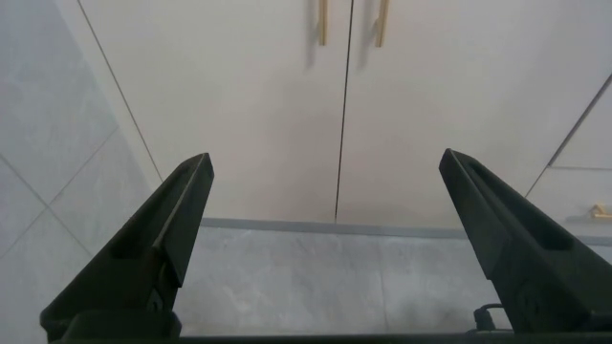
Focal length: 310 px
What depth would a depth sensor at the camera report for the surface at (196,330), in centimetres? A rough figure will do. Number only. 69
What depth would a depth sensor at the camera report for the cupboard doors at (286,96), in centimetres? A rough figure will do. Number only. 52
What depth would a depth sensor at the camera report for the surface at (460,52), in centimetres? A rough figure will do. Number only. 45
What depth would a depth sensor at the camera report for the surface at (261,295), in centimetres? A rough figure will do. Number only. 74
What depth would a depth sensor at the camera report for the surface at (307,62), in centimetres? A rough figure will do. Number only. 48
